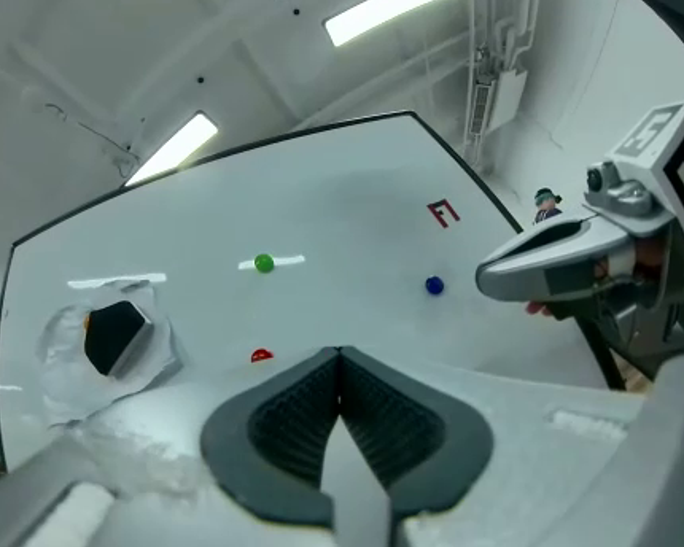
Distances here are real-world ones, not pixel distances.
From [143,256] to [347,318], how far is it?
0.37 m

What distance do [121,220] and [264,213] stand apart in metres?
0.32

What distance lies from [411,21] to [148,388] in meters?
3.13

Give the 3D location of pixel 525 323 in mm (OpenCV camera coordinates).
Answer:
(309, 96, 361)

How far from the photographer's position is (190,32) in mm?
1114

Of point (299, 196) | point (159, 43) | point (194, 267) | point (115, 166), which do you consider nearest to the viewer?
point (194, 267)

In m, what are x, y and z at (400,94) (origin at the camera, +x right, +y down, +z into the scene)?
(0.685, -1.956, 2.160)

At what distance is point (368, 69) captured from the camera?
1964 mm

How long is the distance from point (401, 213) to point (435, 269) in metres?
0.12

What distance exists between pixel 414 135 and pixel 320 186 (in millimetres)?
295

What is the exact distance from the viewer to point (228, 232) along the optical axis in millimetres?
388

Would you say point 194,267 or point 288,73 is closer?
point 194,267

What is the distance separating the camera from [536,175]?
2.97m

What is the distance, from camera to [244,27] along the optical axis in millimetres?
1253

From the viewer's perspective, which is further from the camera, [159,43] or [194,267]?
[159,43]

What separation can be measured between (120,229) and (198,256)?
212 mm

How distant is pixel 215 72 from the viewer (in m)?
1.52

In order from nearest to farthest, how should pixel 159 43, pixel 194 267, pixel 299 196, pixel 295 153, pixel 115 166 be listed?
1. pixel 194 267
2. pixel 299 196
3. pixel 295 153
4. pixel 159 43
5. pixel 115 166

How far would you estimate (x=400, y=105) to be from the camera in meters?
2.43

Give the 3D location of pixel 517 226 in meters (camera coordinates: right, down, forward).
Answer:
(0.371, -0.084, 0.439)

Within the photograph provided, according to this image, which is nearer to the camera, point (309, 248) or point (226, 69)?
point (309, 248)

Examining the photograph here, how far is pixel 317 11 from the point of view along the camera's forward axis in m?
1.32

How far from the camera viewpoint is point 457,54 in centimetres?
194.7
